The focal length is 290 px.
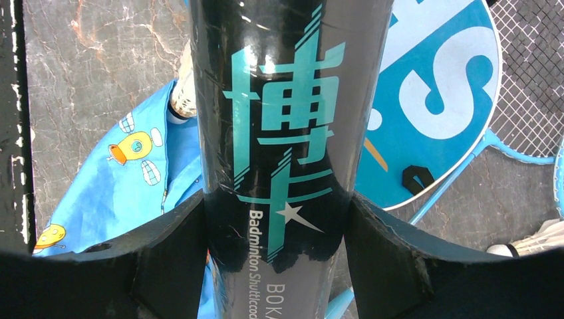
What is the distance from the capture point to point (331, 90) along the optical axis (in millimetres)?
80

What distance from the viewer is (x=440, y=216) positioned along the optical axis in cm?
30.5

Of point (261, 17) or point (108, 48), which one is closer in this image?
point (261, 17)

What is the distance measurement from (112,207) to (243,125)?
222mm

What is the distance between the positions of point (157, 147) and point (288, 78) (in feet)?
0.624

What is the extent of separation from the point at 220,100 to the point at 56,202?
0.275 meters

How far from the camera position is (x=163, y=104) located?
0.233m

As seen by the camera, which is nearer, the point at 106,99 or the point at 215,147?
the point at 215,147

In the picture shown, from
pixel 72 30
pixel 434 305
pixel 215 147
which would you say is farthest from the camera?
pixel 72 30

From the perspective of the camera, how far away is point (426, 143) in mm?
270

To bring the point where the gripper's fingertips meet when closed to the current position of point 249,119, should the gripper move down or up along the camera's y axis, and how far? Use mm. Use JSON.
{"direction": "up", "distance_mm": 28}

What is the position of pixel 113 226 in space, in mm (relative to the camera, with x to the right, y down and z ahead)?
(-148, 58, 253)

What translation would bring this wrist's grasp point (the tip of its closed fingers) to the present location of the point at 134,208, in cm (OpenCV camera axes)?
(-12.5, 2.5, 9.7)

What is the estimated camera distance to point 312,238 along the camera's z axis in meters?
0.108

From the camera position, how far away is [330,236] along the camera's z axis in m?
0.115

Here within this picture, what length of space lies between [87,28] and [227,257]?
0.266 m

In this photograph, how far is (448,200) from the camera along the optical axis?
30.4 centimetres

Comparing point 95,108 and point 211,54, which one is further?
point 95,108

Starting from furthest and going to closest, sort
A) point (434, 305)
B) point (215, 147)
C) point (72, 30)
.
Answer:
point (72, 30), point (215, 147), point (434, 305)

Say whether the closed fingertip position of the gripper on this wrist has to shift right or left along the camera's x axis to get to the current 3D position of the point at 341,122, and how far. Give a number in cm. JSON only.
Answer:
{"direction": "right", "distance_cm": 2.0}

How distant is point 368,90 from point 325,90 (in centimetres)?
1.7

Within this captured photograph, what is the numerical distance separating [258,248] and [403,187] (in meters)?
0.208

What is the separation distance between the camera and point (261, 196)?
9.4 centimetres

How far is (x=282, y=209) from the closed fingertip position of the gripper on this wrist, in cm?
5.3

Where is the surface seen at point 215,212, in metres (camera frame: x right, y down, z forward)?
(-0.025, 0.020, 0.108)

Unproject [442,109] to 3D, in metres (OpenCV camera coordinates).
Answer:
(0.151, -0.047, 0.266)

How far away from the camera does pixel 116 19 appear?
262 mm
